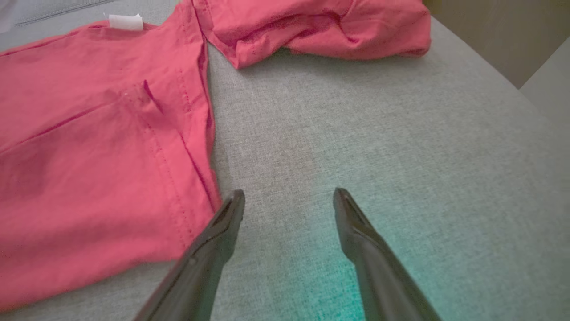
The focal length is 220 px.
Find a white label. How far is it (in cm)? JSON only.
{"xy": [126, 21], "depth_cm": 18.4}
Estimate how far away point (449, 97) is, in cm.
15.5
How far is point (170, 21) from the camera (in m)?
0.191
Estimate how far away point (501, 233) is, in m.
0.113
